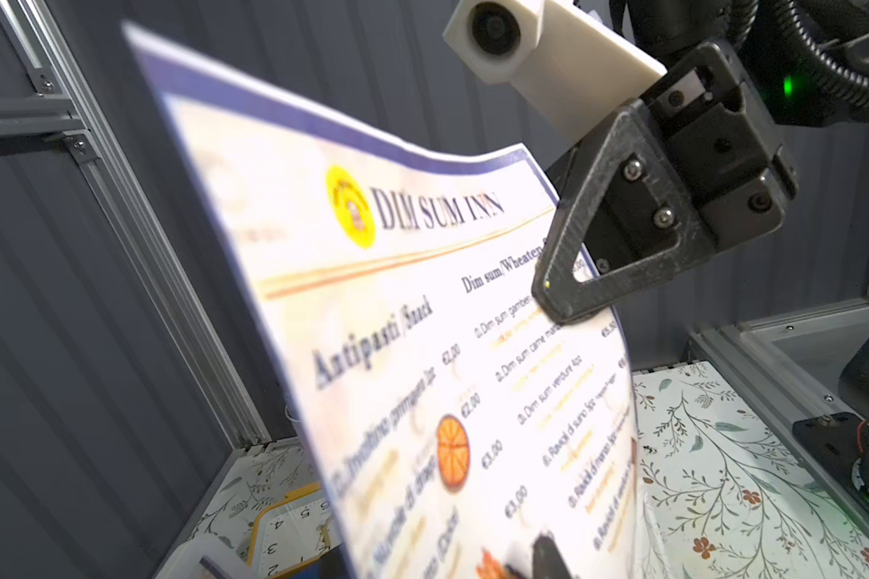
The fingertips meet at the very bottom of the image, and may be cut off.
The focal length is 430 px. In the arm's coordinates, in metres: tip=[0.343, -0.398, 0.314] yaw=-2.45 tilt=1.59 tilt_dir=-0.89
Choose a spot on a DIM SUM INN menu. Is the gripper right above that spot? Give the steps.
DIM SUM INN menu: at (466, 407)
Going straight down, the gripper lands at: (489, 557)
Offset right in the image ≈ 0.001 m
Offset up in the image ≈ 0.016 m
Image right, in the arm's axes = (cos(yaw), sin(yaw)) = (cos(-2.45), sin(-2.45)) = (-0.770, -0.638)
Image up, in the arm's axes = (-sin(yaw), cos(yaw)) = (0.638, -0.770)
Move = offset right * image right + offset up * image up = 0.001 * (-0.770, -0.638) + 0.016 * (0.638, -0.770) = (0.009, -0.013) m
Goal = tip + move = (0.343, -0.398) + (0.009, -0.013) = (0.352, -0.411) m
Distance to move = sqrt(0.009^2 + (-0.013)^2) = 0.016 m
Lined up (within 0.02 m)? 0.016 < 0.02, so yes
